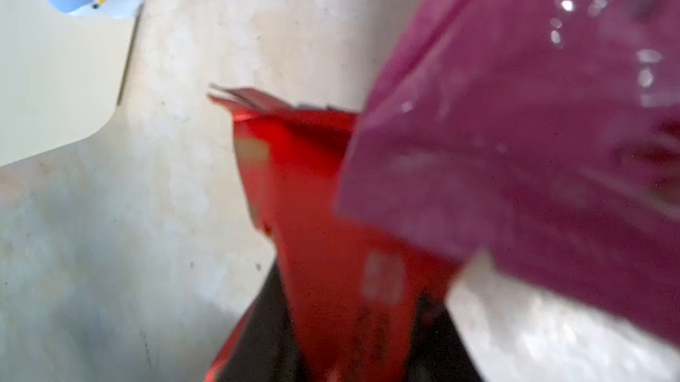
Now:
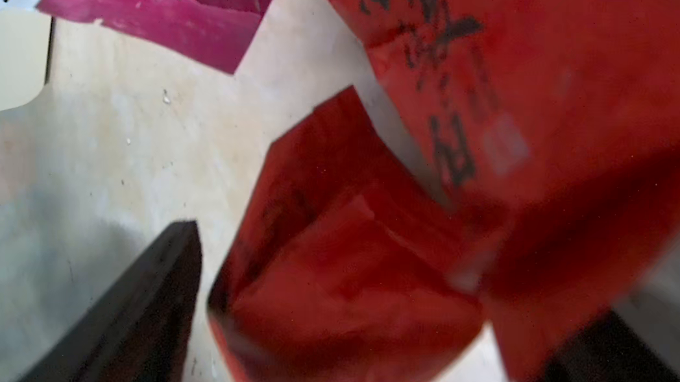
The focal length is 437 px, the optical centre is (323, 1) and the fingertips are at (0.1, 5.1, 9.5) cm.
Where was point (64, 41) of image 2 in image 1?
[152, 55]
